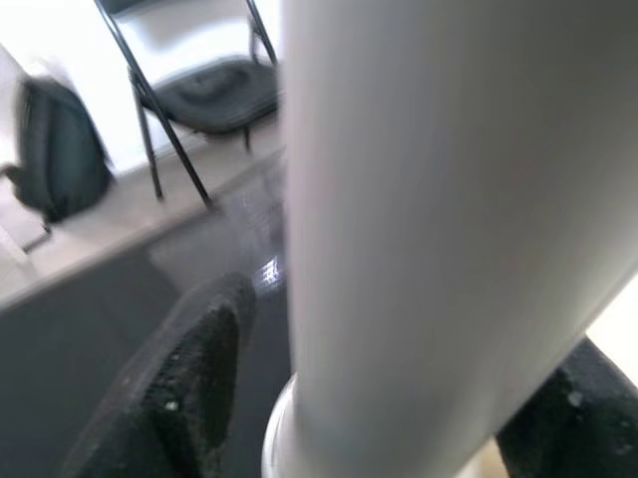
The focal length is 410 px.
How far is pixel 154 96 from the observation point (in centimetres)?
96.6

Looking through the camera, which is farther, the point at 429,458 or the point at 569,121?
the point at 429,458

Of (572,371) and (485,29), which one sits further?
(572,371)

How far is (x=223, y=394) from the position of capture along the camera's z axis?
73 mm

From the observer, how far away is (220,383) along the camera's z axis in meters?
0.072

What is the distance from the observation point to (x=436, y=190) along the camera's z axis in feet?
0.144

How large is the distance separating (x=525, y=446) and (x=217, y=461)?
52 millimetres

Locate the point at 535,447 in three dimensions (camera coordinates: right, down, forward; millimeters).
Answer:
(35, 35, 66)

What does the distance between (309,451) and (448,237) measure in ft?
0.190

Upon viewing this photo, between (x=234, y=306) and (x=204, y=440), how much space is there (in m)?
0.025

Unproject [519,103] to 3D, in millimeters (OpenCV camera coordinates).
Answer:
(19, -12, 38)

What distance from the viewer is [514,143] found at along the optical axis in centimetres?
4.0

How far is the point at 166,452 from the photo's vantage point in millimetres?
61

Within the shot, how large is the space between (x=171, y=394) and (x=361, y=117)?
49mm

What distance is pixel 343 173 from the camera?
47 millimetres

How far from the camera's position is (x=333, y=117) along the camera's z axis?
4.5 centimetres

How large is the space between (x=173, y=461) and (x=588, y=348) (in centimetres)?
6.7

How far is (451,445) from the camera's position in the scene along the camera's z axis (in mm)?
66

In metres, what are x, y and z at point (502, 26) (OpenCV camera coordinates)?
(0.016, -0.018, 0.035)

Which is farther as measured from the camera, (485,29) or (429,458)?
(429,458)
